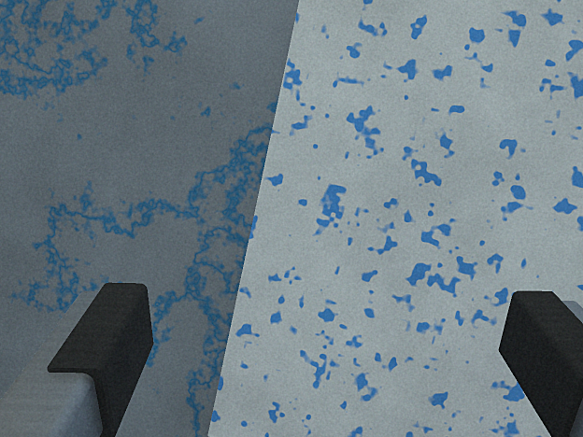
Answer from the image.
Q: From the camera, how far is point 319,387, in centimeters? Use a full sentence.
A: The range from the camera to point 319,387 is 17.0 cm.
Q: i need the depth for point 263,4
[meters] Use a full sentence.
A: Seen from the camera, point 263,4 lies at a depth of 0.162 m.
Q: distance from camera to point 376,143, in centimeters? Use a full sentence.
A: Point 376,143 sits 16.0 cm from the camera.
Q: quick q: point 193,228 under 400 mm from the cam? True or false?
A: True.
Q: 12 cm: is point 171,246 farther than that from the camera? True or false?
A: True.
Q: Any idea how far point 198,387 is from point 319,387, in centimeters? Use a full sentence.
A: Measured point to point, point 198,387 and point 319,387 are 4.6 cm apart.
